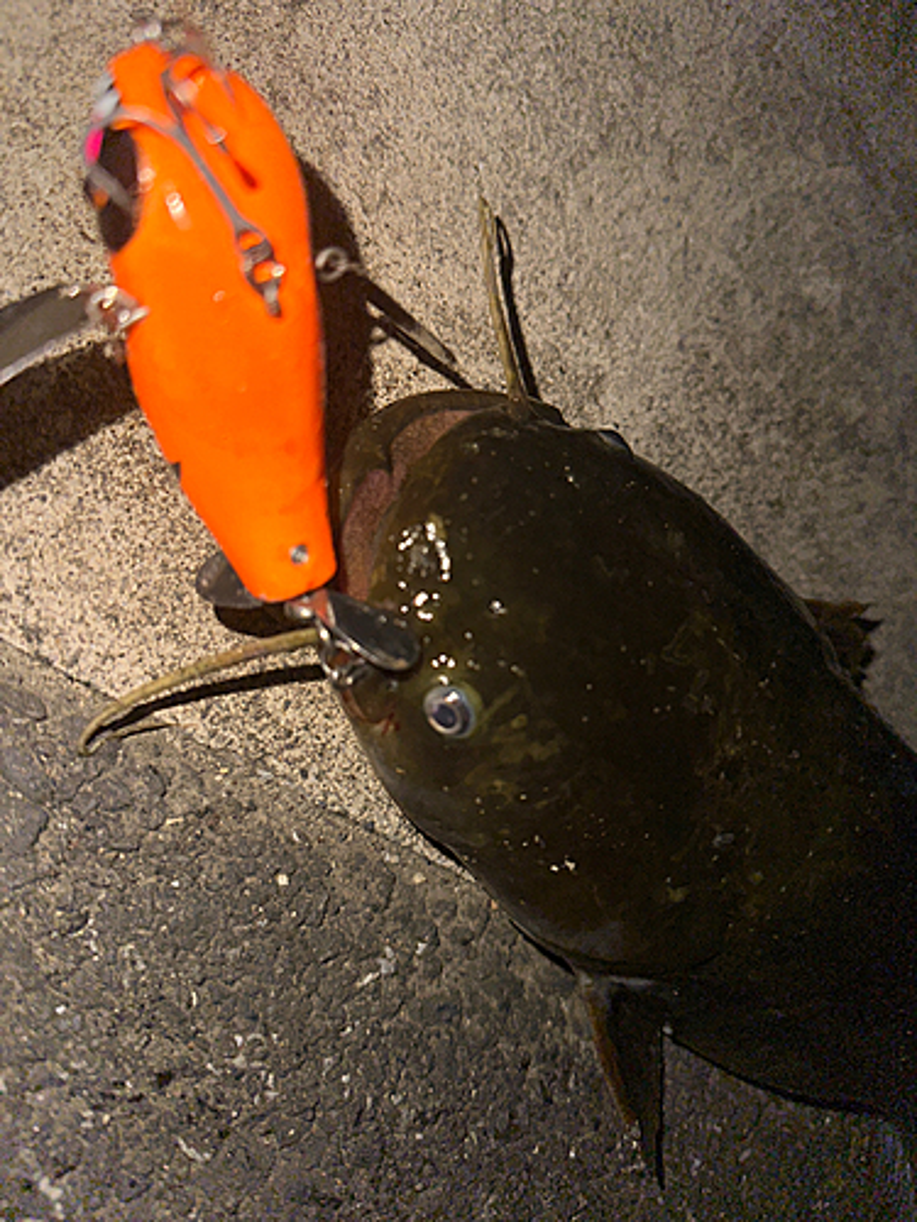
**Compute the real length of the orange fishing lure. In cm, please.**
9.2

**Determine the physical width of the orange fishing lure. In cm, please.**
3.0

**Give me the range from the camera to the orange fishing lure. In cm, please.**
23.9

